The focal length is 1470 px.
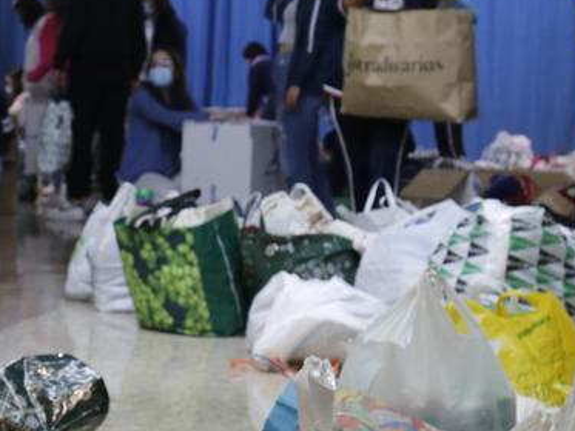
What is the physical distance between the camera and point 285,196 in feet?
16.4

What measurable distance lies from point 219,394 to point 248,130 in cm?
489

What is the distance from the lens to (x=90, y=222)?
5.13 m

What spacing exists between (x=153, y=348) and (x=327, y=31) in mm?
2286

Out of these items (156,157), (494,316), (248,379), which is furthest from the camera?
(156,157)

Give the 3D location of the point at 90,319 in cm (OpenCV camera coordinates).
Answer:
(-65, 34, 475)

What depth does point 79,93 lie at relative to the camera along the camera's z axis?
27.9ft

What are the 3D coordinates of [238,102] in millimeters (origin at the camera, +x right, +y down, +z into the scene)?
(-477, -1082, 14038)

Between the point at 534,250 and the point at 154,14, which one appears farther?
the point at 154,14

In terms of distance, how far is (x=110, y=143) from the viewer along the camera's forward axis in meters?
8.70

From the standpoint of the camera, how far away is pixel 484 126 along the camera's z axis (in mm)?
13209

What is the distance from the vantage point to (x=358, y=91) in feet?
18.8

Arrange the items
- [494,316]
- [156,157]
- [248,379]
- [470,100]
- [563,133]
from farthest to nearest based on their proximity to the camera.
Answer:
[563,133]
[156,157]
[470,100]
[248,379]
[494,316]

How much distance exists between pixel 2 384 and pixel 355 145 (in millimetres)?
3649

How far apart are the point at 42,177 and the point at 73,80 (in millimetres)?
2139

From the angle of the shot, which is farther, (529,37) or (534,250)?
(529,37)

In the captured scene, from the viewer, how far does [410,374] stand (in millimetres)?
2386

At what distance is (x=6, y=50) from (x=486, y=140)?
4883mm

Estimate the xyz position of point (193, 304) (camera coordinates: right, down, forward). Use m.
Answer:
(-0.29, 0.27, 4.53)

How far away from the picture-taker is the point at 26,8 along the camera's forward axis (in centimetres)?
1122

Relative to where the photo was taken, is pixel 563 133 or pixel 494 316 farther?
pixel 563 133

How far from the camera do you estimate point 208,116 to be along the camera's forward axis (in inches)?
370

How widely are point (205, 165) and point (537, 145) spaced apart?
5.43m
